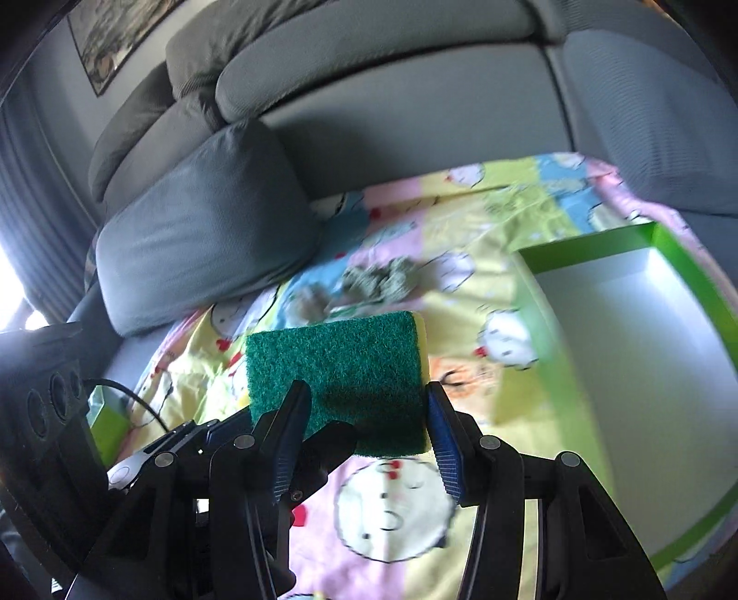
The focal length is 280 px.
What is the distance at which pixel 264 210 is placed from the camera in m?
0.45

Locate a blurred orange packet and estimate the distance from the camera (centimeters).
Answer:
(471, 369), 22.3 centimeters

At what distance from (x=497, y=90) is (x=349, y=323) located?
1.930 ft

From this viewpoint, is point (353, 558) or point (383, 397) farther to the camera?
point (353, 558)

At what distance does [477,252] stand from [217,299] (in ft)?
1.55

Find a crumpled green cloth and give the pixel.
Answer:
(378,277)

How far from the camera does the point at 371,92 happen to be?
17.52 inches

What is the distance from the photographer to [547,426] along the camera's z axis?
0.595 feet

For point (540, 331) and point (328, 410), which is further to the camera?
point (540, 331)

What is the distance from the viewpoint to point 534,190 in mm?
413

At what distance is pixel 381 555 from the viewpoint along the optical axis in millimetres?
160

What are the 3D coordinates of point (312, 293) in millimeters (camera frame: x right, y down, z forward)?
(-67, -28, 346)

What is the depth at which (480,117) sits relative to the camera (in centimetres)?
42.9

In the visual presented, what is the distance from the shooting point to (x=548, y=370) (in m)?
0.19

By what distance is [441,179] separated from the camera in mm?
500

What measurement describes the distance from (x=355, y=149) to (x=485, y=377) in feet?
1.70

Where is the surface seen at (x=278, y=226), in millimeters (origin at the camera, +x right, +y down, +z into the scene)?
(-155, -155, 464)

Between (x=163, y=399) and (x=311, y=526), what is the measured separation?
36.6 cm

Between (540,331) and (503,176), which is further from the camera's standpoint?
(503,176)

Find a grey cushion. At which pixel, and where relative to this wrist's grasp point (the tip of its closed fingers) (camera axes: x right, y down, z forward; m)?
(208, 222), offset (-0.287, -0.205, 0.307)
